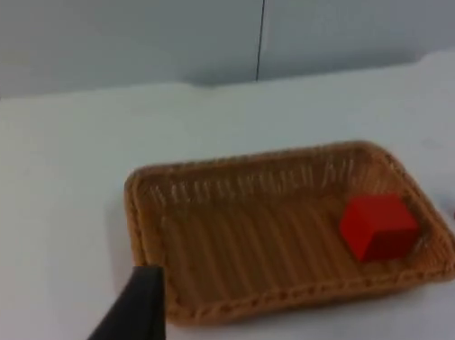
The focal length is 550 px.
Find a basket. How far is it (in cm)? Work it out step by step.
Location: (148, 219)
Edge pixels: (133, 251), (438, 214)
Apparent size = √((438 − 133)² + (251 − 214)²) = 307 px
True size ≈ 30.3 cm
Depth = focal length × true size ÷ apparent size = 550 × 30.3 ÷ 307 = 54.3 cm
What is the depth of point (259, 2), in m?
0.811
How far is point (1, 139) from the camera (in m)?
0.761
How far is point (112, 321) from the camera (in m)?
0.120
